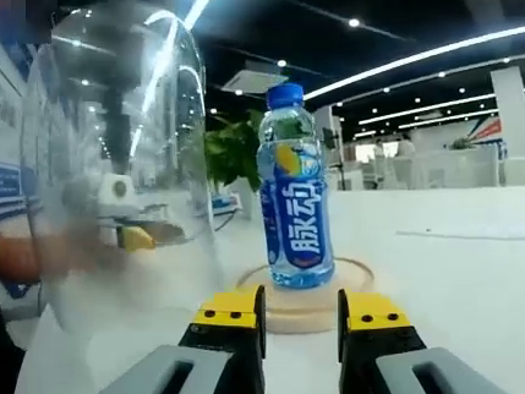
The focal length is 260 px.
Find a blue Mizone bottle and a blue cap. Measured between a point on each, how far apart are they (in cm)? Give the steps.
Blue Mizone bottle: at (294, 191), depth ~ 23.9 cm
Blue cap: at (285, 94), depth ~ 25.9 cm
Offset across the image ~ 9.7 cm
Depth offset = 25.9 - 23.9 = 2.0 cm
Straight-line distance = sqrt(offset across the image**2 + depth offset**2) = sqrt(9.7**2 + 2.0**2) = 9.9 cm
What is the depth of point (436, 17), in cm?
268.8
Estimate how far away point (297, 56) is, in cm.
377.0
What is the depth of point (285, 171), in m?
0.24
